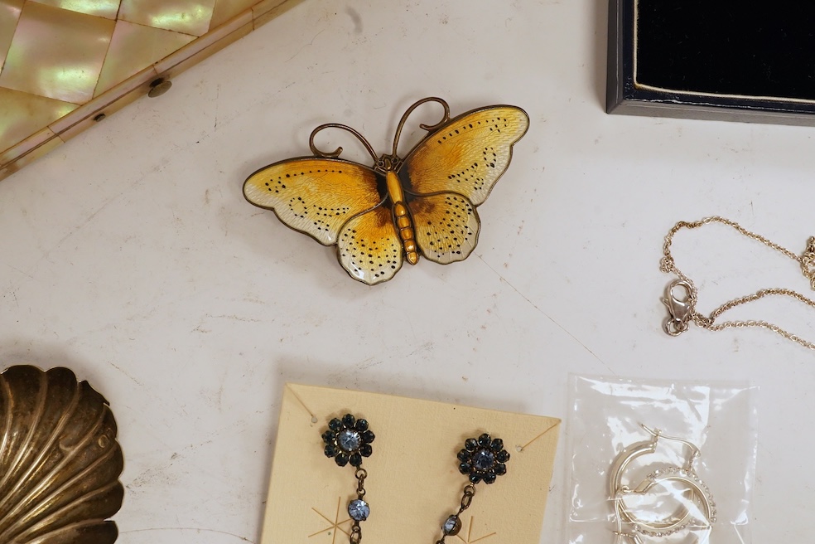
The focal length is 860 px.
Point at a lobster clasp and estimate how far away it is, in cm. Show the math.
Location: (677, 308)
Edges: (675, 335), (680, 279)
Size in the image = √((680 - 675)² + (335 - 279)²) = 56 px
Physical size ≈ 1.1 cm
Depth = focal length × physical size / size in the image = 860 × 1.1 / 56 = 16.9 cm
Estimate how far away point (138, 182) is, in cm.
16.6
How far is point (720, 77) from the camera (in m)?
0.166
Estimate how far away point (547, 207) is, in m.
0.171
